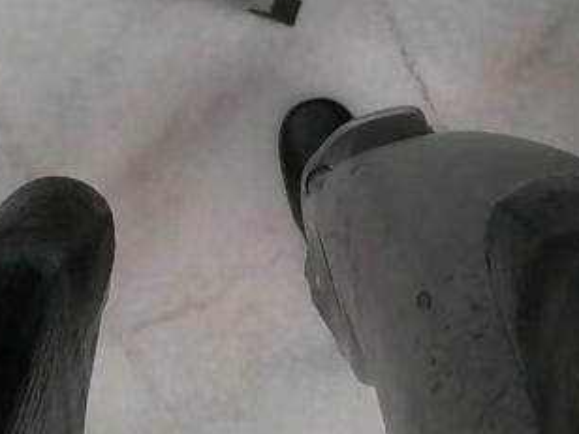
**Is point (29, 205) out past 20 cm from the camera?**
No

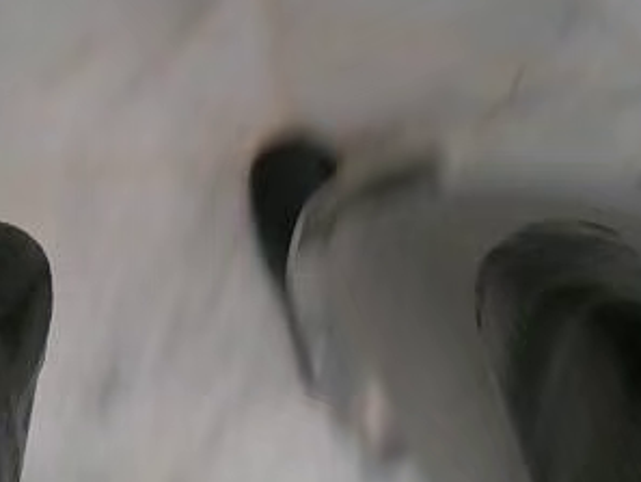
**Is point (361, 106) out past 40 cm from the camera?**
Yes

